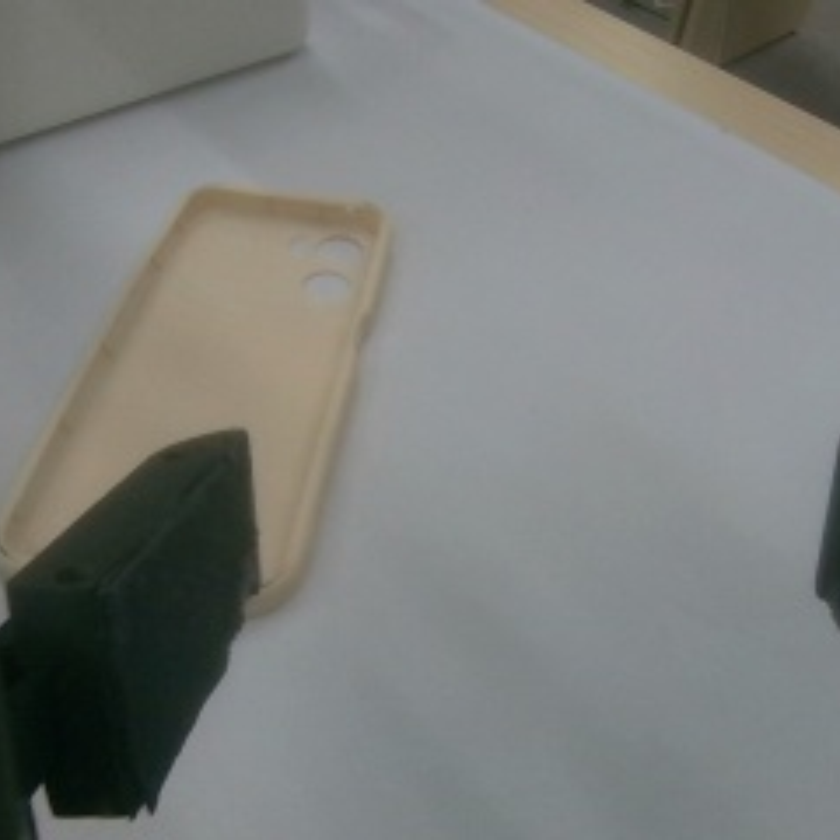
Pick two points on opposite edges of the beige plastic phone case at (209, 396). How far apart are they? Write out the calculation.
Actual size ≈ 8.4 cm
Edges: (89, 364), (336, 430)
Apparent size = √((336 - 89)² + (430 - 364)²) = 256 px
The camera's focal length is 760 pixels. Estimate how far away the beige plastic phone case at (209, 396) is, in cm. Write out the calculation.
Depth = focal length × actual size / apparent size = 760 × 8.4 / 256 = 24.9 cm
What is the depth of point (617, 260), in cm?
30.1
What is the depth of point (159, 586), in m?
0.072
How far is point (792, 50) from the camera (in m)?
1.992
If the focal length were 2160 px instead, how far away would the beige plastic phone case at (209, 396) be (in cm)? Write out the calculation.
Depth = focal length × actual size / apparent size = 2160 × 8.4 / 256 = 70.9 cm
